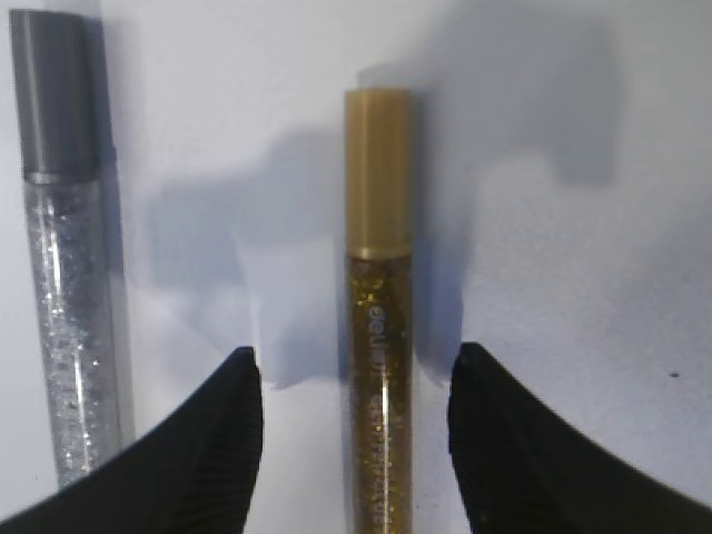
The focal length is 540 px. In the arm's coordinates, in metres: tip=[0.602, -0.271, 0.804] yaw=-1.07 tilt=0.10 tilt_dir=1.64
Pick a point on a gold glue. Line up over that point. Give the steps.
Gold glue: at (378, 313)
Where the gripper would land: (352, 360)
Offset right in the image ≈ 0.006 m
Offset up in the image ≈ 0.015 m
Image right, in the arm's axes = (cos(yaw), sin(yaw)) = (cos(-1.07), sin(-1.07)) = (0.480, -0.877)
Image up, in the arm's axes = (-sin(yaw), cos(yaw)) = (0.877, 0.480)
Move = offset right · image right + offset up · image up = 0.006 · (0.480, -0.877) + 0.015 · (0.877, 0.480) = (0.016, 0.002) m
New position = tip + move = (0.602, -0.271) + (0.016, 0.002) = (0.618, -0.269) m
Length of the move = √(0.016² + 0.002²) = 0.016 m
Lined up already (within 0.02 m)? 0.016 < 0.02, so yes
